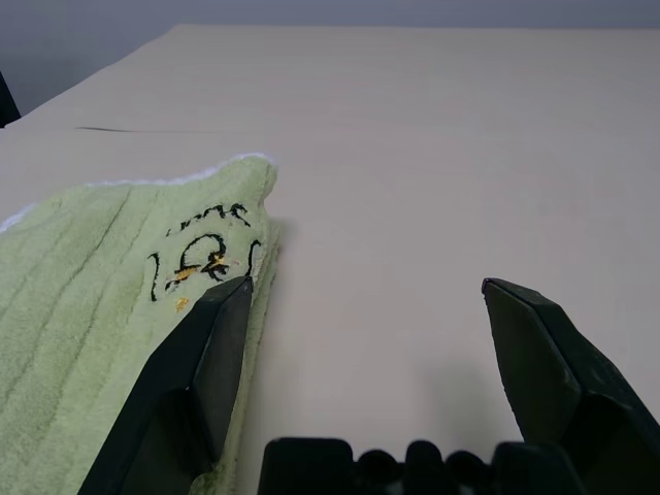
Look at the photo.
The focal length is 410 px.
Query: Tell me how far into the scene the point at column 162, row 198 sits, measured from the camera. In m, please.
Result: About 0.206 metres
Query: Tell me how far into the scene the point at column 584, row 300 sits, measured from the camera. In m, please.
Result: About 0.210 metres
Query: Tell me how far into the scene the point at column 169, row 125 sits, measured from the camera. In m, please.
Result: About 0.393 metres
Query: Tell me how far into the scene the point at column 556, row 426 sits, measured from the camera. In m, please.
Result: About 0.081 metres
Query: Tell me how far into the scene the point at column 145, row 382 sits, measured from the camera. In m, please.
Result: About 0.076 metres
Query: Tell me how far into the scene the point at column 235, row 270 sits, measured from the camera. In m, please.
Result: About 0.163 metres
